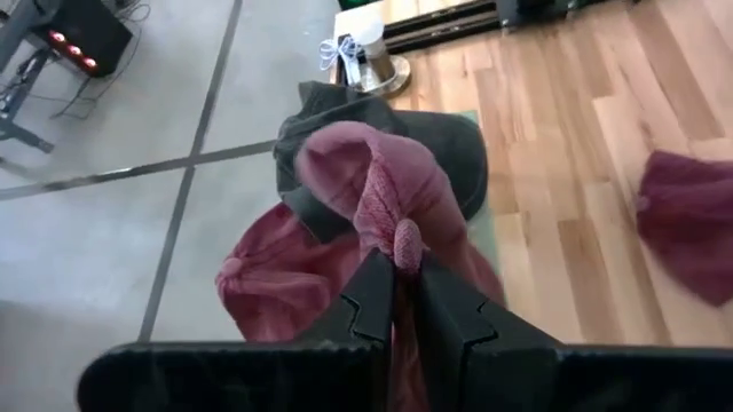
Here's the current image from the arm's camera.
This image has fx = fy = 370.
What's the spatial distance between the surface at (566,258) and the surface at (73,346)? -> 2.28 meters
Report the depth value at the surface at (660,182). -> 0.43 meters
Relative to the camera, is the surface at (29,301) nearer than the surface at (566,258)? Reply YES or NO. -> NO
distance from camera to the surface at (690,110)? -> 0.51 meters
